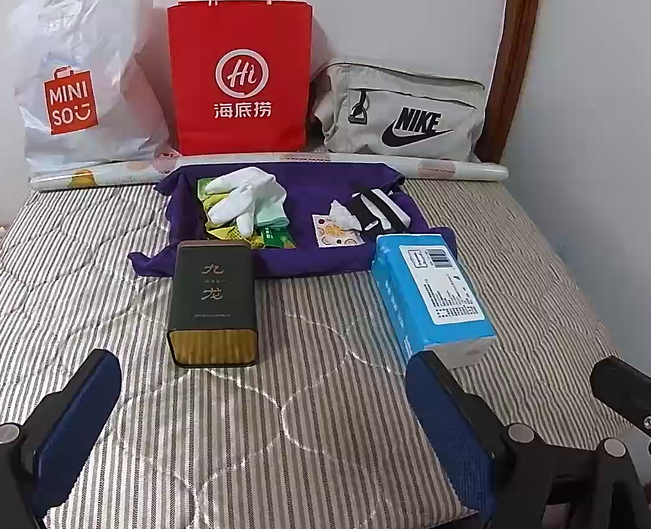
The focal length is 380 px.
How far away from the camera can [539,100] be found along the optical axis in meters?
0.69

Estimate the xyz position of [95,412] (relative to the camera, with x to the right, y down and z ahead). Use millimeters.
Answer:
(-59, 41, 82)

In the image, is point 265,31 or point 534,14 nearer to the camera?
point 265,31

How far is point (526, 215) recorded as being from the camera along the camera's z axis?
654mm

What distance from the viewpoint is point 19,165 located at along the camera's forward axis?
23.62 inches

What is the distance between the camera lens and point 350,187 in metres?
0.59

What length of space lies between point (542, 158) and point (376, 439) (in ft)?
2.35

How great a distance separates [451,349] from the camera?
0.35 metres

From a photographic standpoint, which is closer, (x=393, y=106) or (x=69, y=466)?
(x=69, y=466)

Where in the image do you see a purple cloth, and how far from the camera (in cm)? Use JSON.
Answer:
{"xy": [319, 192], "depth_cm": 57.4}

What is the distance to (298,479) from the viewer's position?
280 millimetres

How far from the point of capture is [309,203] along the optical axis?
21.67 inches

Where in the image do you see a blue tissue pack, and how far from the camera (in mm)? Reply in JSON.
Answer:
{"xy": [434, 297], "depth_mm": 374}

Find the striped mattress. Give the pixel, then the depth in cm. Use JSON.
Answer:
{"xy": [239, 439], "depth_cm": 29.8}

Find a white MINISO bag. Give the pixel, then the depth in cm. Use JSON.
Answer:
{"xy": [85, 81], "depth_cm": 41.9}

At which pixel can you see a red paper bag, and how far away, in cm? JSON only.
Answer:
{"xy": [239, 81], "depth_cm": 54.3}

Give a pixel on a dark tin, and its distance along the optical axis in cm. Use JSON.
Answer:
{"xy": [213, 304], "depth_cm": 32.2}

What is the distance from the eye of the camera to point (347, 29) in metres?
0.63

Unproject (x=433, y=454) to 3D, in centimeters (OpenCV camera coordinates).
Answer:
(10.6, 17.5, 31.3)

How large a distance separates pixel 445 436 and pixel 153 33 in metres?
0.68

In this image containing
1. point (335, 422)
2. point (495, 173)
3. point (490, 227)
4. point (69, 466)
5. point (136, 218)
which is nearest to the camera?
point (69, 466)

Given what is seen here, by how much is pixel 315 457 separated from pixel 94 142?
20.62 inches

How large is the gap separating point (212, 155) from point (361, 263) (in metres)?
0.30
